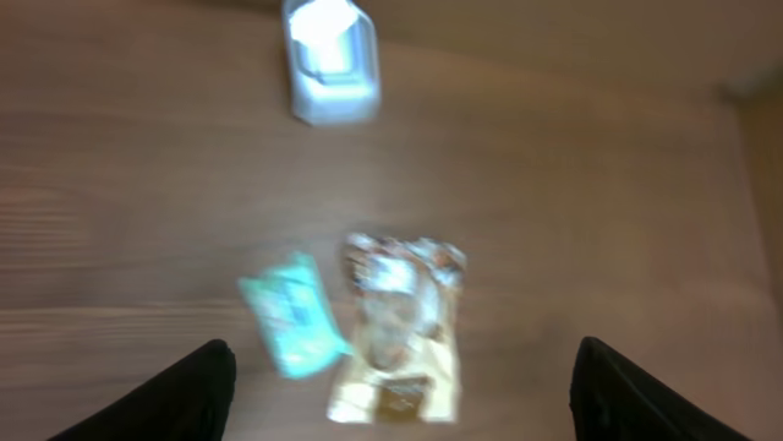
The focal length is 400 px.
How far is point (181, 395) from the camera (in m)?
0.071
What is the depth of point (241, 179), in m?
0.479
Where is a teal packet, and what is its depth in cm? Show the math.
Location: (284, 293)
Edge pixels: (274, 267), (322, 369)
Span in pixels = √((322 - 274)² + (369 - 267)²) = 113 px
Actual span ≈ 13.0 cm
Distance = focal length × actual span / span in pixels = 400 × 13.0 / 113 = 46.0 cm
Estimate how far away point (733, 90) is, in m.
0.782
